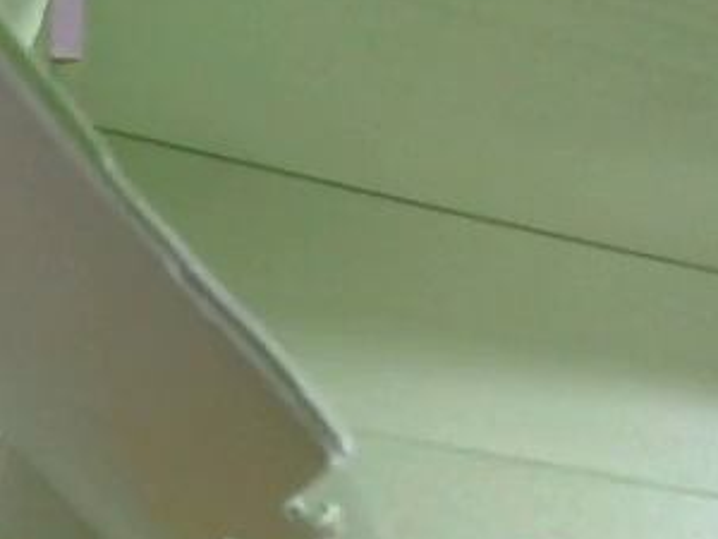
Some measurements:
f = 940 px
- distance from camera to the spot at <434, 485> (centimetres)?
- 13.8 centimetres
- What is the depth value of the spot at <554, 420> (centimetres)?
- 14.8 centimetres
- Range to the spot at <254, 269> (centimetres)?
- 14.2 centimetres
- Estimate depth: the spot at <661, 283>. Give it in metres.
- 0.164 metres
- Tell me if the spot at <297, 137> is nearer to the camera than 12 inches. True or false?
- True
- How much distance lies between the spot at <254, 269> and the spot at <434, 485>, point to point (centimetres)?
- 4.1 centimetres
